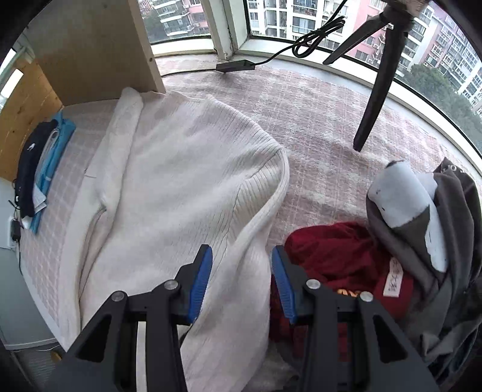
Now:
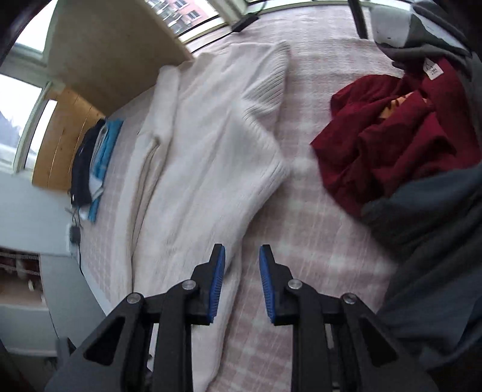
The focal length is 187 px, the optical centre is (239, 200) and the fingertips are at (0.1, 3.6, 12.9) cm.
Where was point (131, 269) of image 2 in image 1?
[79, 312]
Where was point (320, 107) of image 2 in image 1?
[279, 237]
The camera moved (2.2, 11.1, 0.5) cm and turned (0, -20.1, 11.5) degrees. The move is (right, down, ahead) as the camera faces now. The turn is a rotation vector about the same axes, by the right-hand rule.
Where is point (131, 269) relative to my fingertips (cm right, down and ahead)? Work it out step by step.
Match in image 1: (79, 312)
Lens distortion: too large to triangulate
Estimated depth ≈ 23.1 cm
Right of the camera ≈ -16.2 cm
Down from the camera ≈ 10.3 cm
From the fingertips = (right, down, depth) − fingertips = (-16.2, 10.3, 23.1) − (0.1, 3.6, 12.9) = (-16.3, 6.7, 10.2) cm
Between the fingers? no
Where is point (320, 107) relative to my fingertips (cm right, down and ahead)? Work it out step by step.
Match in image 1: (279, 237)
Lens distortion: too large to triangulate
Estimated depth ≈ 14.2 cm
Right of the camera ≈ 7.3 cm
Down from the camera ≈ -8.4 cm
From the fingertips = (right, down, depth) − fingertips = (7.3, -8.4, 14.2) − (0.1, 3.6, 12.9) = (7.2, -12.0, 1.3) cm
Between the fingers? no
